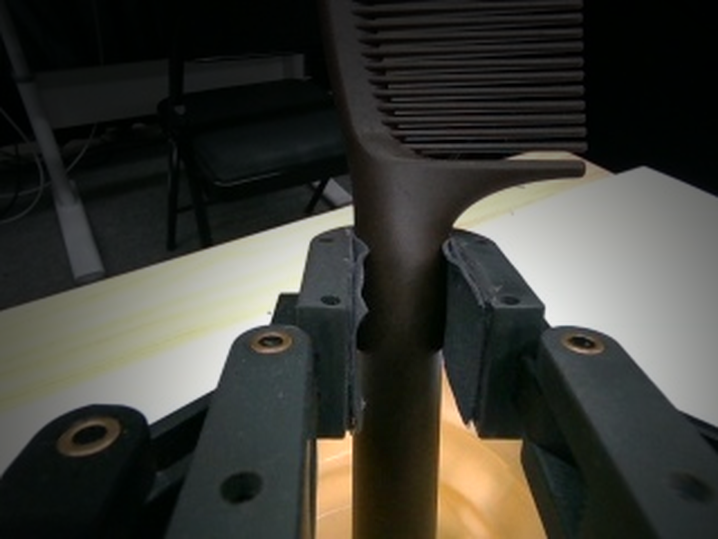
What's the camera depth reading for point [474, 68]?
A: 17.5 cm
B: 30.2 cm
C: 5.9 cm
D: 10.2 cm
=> D
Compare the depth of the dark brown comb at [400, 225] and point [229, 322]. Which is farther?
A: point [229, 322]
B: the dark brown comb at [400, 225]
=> A
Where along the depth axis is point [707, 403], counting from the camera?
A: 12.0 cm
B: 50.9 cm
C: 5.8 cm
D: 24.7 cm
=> D
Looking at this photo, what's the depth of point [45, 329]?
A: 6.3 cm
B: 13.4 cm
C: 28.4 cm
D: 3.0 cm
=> C
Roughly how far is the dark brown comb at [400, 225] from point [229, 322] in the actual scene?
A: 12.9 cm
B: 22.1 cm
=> B
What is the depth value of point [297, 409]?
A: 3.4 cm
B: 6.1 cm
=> B
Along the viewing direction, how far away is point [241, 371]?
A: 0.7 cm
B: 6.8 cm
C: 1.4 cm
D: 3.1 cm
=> B
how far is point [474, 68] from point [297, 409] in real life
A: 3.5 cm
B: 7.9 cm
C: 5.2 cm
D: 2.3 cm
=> B
